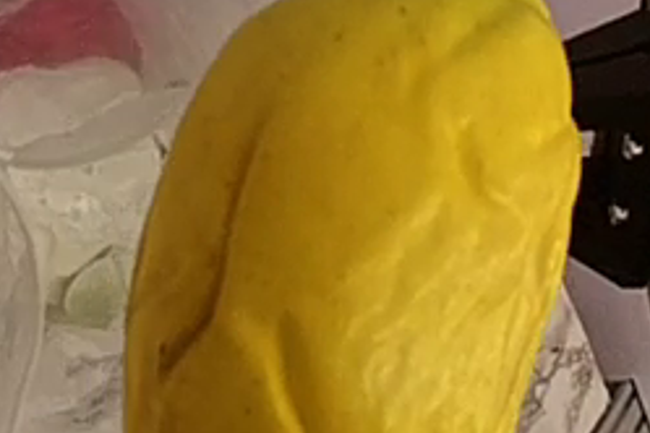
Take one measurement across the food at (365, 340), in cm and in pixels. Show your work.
Physical size ~ 3.9 cm
Endpoints: (133, 282), (525, 380)
Apparent size = sqrt((525 - 133)**2 + (380 - 282)**2) = 404 px
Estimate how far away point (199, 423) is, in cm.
7.3
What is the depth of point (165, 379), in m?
0.076
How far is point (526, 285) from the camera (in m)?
0.079
